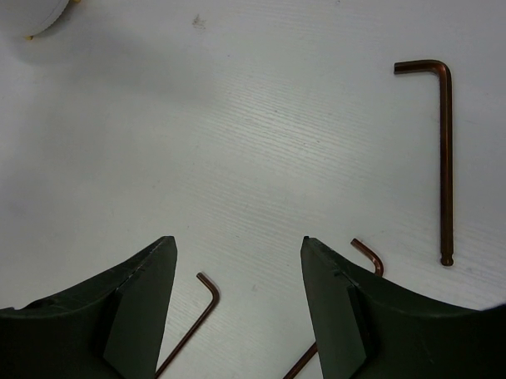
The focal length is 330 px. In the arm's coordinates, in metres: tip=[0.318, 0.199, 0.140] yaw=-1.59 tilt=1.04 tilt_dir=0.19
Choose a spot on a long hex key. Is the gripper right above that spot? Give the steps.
Long hex key: at (425, 66)
Spot straight below the gripper: (295, 245)
Error right in the image ≈ 0.108 m
Error up in the image ≈ 0.137 m
Image right, in the arm's axes = (cos(yaw), sin(yaw)) = (cos(-1.59), sin(-1.59)) = (-0.019, -1.000)
Image up, in the arm's axes = (-sin(yaw), cos(yaw)) = (1.000, -0.019)
Move = error right · image right + error up · image up = 0.108 · (-0.019, -1.000) + 0.137 · (1.000, -0.019) = (0.135, -0.111) m
Target = tip + move = (0.318, 0.199) + (0.135, -0.111) = (0.453, 0.088) m
Distance to move = √(0.135² + (-0.111)²) = 0.175 m
Lined up (within 0.02 m)? 0.175 ≥ 0.02, so no
